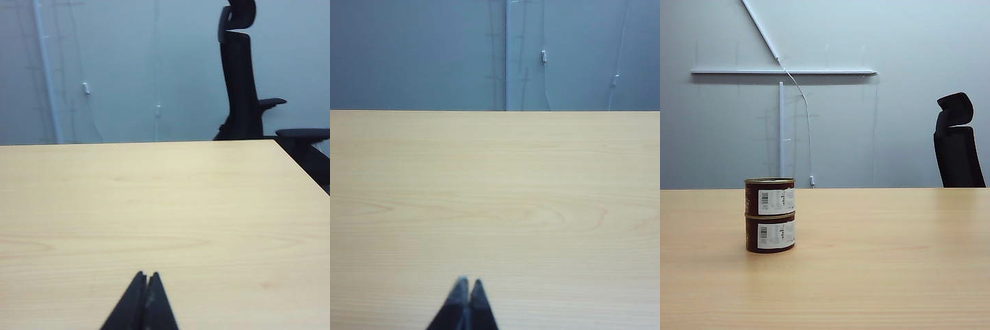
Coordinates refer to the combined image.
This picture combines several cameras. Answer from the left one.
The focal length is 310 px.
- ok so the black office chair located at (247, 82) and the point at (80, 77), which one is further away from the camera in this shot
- the point at (80, 77)
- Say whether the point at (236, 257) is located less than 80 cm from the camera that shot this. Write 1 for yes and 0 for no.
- 1
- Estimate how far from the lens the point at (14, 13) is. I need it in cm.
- roughly 174.4 cm
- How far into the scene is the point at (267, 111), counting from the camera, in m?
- roughly 2.017 m
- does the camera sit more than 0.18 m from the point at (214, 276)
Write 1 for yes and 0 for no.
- 1
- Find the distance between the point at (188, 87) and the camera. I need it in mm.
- roughly 2002 mm
